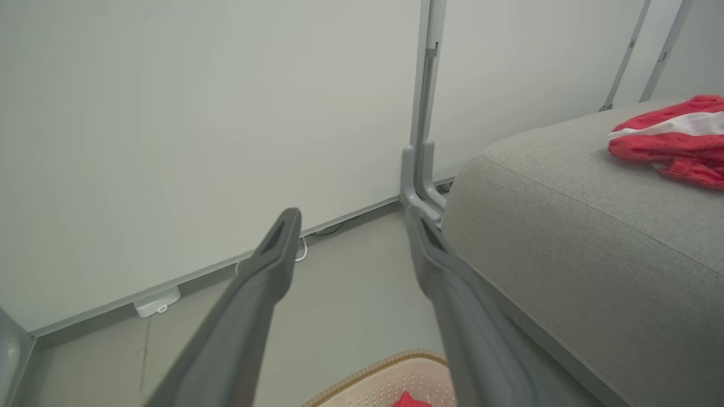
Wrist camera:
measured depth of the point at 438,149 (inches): 34.2
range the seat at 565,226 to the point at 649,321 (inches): 5.6
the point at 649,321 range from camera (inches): 12.2
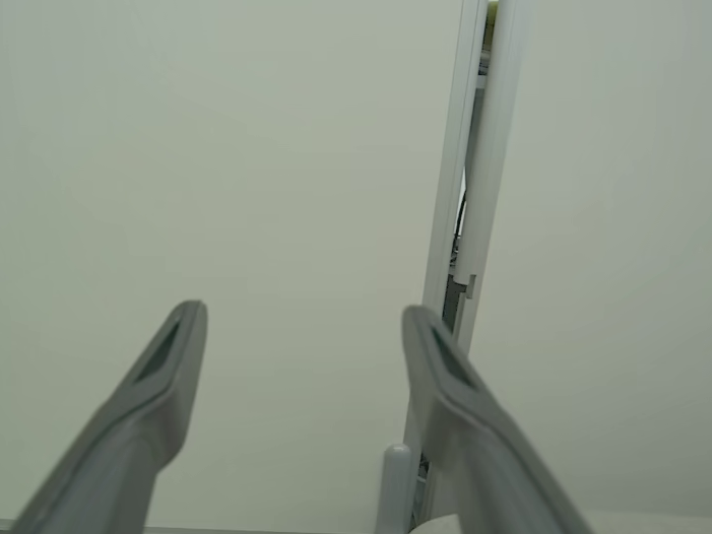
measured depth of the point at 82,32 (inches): 21.8
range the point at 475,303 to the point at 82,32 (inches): 23.2
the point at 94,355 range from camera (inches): 25.1
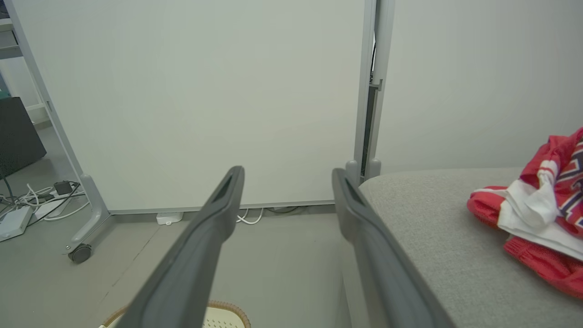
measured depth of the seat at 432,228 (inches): 12.0
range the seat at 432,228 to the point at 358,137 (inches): 17.9
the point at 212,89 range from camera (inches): 25.7
